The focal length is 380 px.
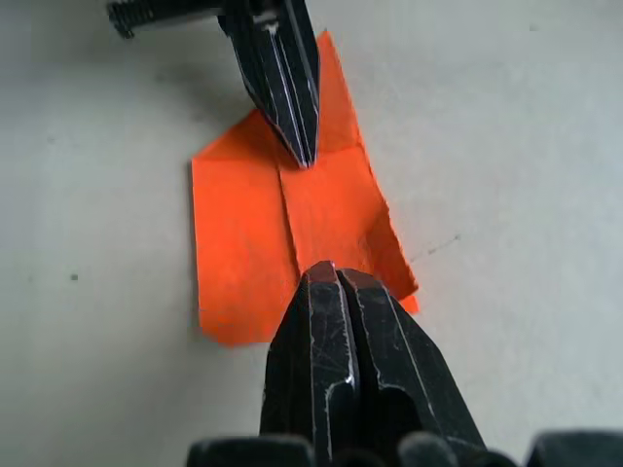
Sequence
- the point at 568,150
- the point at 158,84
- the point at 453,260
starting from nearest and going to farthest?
the point at 453,260 → the point at 568,150 → the point at 158,84

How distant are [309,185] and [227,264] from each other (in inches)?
1.78

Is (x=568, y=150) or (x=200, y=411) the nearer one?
(x=200, y=411)

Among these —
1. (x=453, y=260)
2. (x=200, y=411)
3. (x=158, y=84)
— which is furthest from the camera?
(x=158, y=84)

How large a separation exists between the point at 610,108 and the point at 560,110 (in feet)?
0.075

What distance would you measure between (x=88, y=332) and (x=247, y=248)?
0.060 m

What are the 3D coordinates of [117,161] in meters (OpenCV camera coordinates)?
(-0.082, -0.030, 0.160)

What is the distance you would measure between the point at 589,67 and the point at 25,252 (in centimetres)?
25.9

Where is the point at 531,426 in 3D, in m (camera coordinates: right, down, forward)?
(0.066, 0.058, 0.112)

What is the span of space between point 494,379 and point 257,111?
0.142 metres

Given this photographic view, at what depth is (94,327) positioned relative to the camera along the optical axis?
0.417ft

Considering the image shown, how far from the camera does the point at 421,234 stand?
0.143 meters

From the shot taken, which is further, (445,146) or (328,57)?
(328,57)

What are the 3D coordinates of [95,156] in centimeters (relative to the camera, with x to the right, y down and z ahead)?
(-9.2, -3.2, 16.2)

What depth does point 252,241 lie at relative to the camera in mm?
142

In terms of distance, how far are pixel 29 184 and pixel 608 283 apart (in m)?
0.223

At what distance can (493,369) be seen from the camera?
0.393 feet

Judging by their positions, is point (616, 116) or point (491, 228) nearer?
point (491, 228)

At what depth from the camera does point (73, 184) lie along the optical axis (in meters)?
0.155

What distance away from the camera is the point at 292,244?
141mm

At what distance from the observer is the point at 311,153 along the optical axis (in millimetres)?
155

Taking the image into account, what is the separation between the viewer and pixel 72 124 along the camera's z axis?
0.169 metres

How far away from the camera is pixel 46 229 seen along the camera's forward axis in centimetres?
14.4
